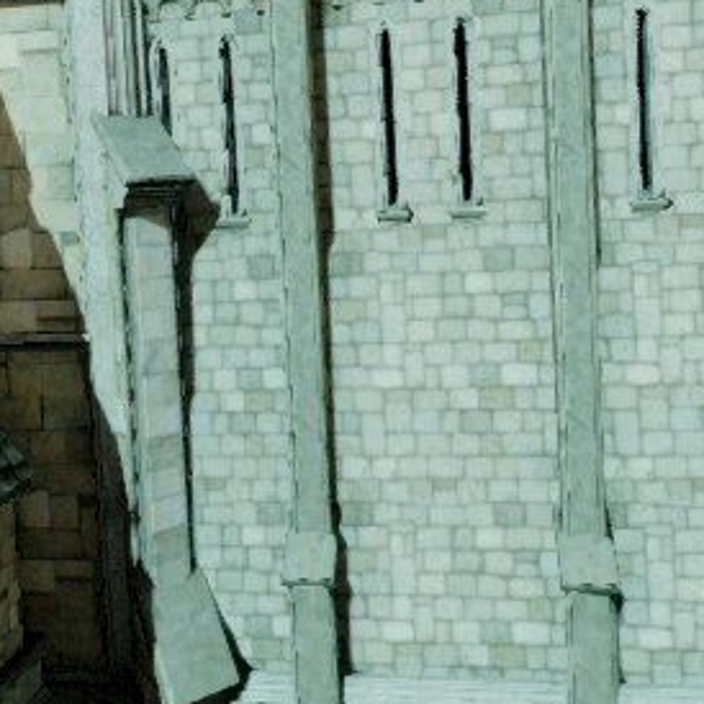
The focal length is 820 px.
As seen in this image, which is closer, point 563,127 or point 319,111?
point 563,127

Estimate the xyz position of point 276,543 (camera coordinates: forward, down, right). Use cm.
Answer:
(1144, 245, -102)

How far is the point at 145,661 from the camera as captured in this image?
1142 centimetres

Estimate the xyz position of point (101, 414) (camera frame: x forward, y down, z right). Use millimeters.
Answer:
(11146, 767, -3342)

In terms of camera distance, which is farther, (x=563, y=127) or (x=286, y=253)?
(x=286, y=253)

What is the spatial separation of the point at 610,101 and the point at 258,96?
4.52 m

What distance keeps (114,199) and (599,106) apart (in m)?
6.23

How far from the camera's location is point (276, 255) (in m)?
10.9

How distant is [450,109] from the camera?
10.2 m

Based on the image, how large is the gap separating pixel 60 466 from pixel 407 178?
623 cm

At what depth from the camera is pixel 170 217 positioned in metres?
10.7

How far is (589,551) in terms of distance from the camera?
10466mm

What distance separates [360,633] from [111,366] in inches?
188

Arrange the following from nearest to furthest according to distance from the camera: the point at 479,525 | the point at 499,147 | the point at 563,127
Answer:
1. the point at 563,127
2. the point at 499,147
3. the point at 479,525

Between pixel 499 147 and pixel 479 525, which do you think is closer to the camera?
pixel 499 147

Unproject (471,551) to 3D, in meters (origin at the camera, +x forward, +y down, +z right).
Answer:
(11.10, 2.46, 1.52)

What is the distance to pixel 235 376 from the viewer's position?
11225 millimetres

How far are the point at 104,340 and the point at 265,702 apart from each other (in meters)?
5.12

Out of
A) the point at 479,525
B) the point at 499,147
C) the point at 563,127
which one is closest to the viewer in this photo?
the point at 563,127

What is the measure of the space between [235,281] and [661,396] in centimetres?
567

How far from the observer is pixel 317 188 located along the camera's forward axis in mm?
10483

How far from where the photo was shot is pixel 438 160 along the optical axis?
10.4m

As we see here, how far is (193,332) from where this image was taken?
11.2m
